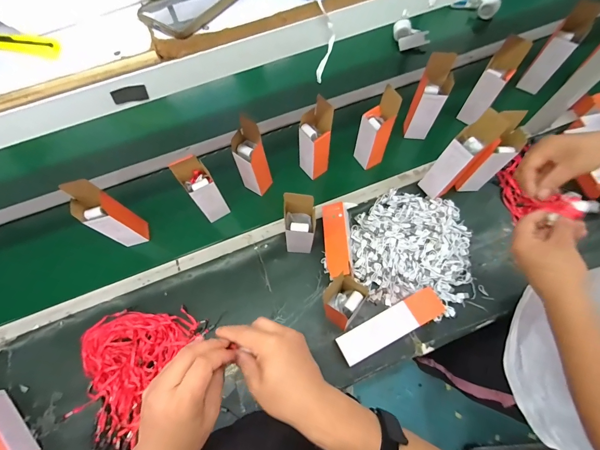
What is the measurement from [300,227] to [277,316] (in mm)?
248

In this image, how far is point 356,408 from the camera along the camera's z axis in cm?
32.2

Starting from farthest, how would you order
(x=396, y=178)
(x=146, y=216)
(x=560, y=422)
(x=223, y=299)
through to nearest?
(x=146, y=216) > (x=396, y=178) > (x=223, y=299) > (x=560, y=422)

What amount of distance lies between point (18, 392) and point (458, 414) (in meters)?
1.58

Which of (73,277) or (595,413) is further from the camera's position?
(73,277)

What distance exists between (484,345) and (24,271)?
1511mm

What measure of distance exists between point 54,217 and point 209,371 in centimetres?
96.2

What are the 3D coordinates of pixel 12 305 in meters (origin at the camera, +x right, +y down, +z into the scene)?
(-0.999, 0.279, 1.026)

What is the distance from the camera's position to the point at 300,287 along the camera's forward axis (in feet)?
2.52

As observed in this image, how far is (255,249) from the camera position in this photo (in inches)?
31.57

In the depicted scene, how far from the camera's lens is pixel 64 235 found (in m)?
1.00

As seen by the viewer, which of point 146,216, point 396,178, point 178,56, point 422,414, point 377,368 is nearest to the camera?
point 178,56

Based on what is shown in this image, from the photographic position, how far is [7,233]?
91.9 centimetres

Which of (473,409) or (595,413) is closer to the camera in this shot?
(595,413)

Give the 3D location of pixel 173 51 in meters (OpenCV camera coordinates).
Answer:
(-0.140, -0.193, 0.327)

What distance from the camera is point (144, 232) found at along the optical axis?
81.9 centimetres

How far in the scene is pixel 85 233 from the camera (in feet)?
3.40

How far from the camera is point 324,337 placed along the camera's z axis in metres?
0.70

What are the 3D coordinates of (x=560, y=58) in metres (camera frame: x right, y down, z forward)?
(0.765, -0.490, 0.867)

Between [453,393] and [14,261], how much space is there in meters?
1.82

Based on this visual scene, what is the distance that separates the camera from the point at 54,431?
2.202 ft

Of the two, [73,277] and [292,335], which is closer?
[292,335]

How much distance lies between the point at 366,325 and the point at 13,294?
118.5 centimetres
